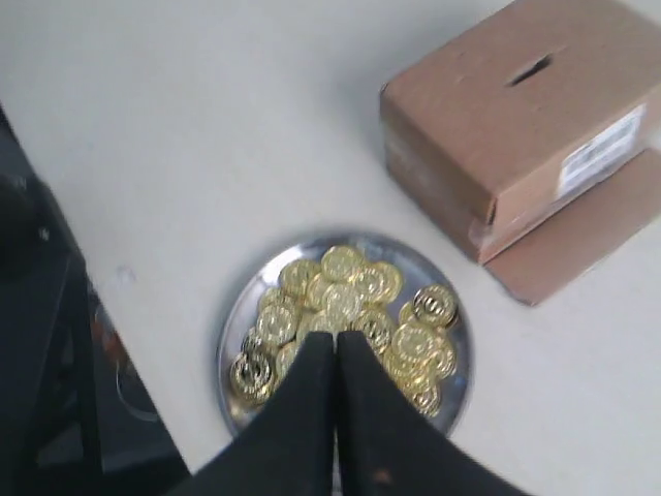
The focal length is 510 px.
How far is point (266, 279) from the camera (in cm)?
43.9
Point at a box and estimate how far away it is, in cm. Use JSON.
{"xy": [522, 114], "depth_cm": 36.0}
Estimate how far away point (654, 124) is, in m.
0.404
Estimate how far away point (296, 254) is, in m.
0.447
